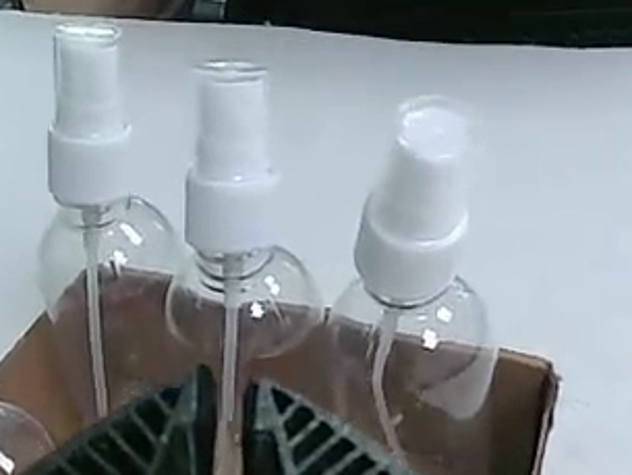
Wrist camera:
How far away does the spot at pixel (75,339) sit from the point where this was shot, in cm? Just the number.

25.8

Which of the spot at pixel (144,368) and the spot at pixel (556,241) is the camera farther from?

spot at pixel (556,241)

Find the distance between the spot at pixel (570,289) and the camera. (Unit: cm) Just the number.

37.4

